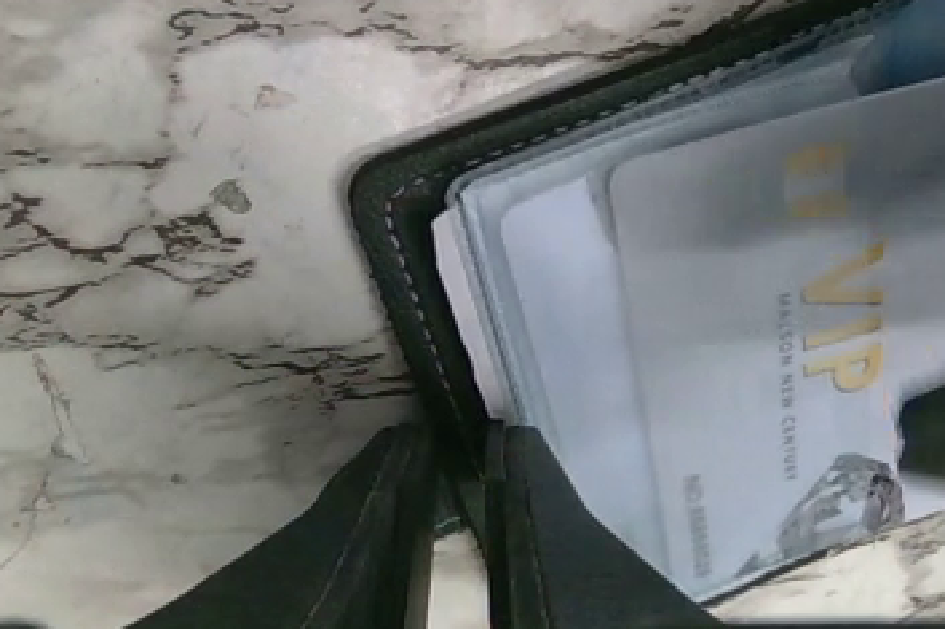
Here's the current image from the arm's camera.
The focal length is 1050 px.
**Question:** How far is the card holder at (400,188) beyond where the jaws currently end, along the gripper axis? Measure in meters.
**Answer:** 0.013 meters

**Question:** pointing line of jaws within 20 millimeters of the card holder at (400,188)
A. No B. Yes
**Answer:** A

